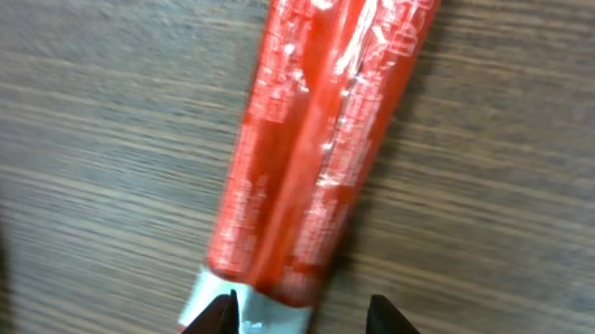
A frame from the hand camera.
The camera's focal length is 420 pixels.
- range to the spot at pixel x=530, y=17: 73 mm
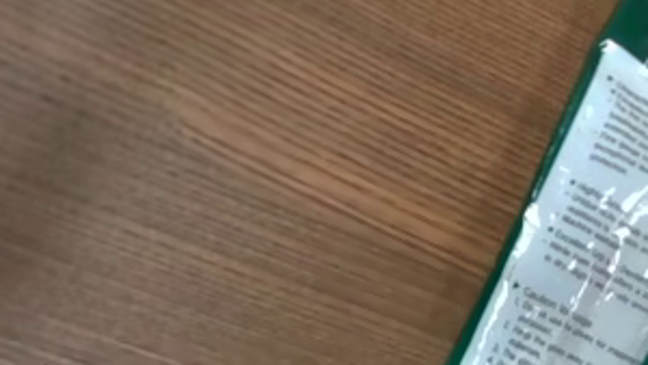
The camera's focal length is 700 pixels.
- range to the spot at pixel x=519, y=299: 190 mm
